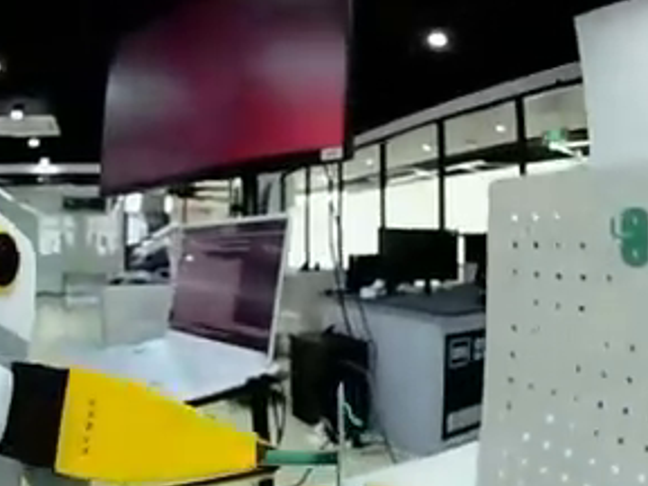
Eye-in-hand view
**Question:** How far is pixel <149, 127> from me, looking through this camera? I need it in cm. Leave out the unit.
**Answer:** 82

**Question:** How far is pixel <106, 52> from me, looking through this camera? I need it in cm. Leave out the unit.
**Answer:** 367

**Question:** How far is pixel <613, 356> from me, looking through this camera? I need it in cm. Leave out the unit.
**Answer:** 32

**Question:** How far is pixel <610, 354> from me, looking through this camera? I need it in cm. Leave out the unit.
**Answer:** 32

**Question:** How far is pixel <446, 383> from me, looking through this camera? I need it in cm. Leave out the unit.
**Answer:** 219

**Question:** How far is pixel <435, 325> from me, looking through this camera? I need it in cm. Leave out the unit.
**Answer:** 223

